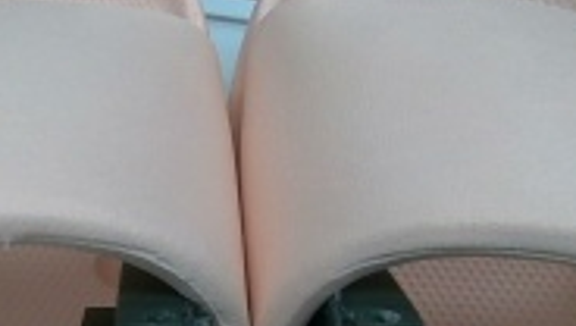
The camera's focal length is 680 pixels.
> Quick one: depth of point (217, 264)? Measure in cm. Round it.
The estimated depth of point (217, 264) from the camera is 9 centimetres.
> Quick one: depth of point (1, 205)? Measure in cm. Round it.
The estimated depth of point (1, 205) from the camera is 8 centimetres.
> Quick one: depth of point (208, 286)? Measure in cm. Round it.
The estimated depth of point (208, 286) from the camera is 9 centimetres.
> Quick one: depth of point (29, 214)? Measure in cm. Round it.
The estimated depth of point (29, 214) from the camera is 8 centimetres.
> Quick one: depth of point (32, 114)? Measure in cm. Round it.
The estimated depth of point (32, 114) from the camera is 9 centimetres.
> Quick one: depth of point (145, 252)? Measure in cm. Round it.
The estimated depth of point (145, 252) from the camera is 8 centimetres.
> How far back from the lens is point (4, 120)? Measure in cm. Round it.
Point (4, 120) has a depth from the camera of 9 centimetres.
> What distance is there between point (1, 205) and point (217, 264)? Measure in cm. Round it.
Point (217, 264) lies at a distance from point (1, 205) of about 3 centimetres.
